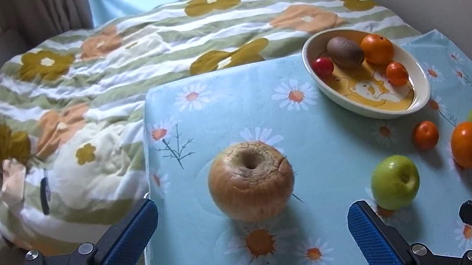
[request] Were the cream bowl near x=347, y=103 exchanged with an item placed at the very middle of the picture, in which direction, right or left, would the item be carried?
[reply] right
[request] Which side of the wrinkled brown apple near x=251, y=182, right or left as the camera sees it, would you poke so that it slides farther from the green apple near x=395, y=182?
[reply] right
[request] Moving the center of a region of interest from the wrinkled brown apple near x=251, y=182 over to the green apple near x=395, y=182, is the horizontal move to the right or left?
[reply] right
